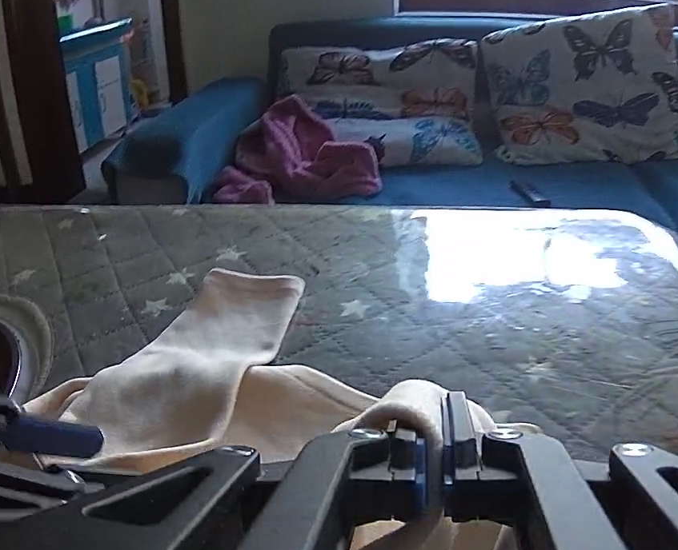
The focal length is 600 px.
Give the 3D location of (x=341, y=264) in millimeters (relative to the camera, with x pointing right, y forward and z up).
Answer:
(2, 497, 9)

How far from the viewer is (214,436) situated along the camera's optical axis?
31.0 centimetres

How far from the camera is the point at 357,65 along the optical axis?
1.757 m

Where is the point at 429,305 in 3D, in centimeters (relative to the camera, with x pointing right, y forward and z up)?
(6.6, 43.0, -2.3)

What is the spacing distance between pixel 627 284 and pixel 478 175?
116.1 centimetres

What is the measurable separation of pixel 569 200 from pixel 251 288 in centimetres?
114.1

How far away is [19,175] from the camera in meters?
2.456

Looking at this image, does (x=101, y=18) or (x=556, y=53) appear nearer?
(x=556, y=53)

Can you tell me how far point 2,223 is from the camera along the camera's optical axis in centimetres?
65.3

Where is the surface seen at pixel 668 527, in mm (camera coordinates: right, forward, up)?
(40, 62, -32)

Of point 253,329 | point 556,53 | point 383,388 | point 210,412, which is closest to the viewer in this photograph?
point 210,412

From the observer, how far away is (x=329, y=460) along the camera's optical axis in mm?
90

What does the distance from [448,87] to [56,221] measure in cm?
136.2

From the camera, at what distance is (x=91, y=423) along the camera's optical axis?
1.022 ft

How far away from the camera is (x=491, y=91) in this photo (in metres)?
1.705

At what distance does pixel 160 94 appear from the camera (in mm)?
4250

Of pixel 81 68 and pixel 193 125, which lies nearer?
pixel 193 125

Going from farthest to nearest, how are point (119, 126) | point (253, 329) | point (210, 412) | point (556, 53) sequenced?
point (119, 126)
point (556, 53)
point (253, 329)
point (210, 412)

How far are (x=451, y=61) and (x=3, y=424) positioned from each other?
1.708m

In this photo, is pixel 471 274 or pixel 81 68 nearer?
pixel 471 274

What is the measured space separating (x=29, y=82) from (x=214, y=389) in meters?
2.557

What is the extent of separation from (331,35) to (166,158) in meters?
0.816

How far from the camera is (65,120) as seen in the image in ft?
8.343
